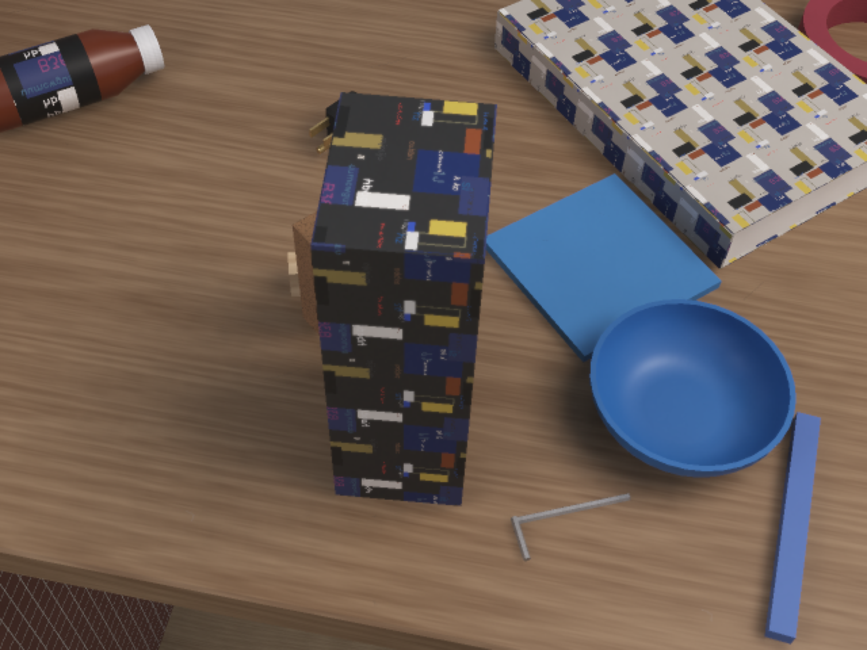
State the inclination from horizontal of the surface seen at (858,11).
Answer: 90°
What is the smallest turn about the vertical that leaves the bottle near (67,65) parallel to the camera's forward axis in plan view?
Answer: 60°
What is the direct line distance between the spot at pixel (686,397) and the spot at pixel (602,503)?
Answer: 8 cm
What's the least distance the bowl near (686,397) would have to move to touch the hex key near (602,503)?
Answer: 2 cm
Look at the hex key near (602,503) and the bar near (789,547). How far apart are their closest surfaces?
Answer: 8 cm
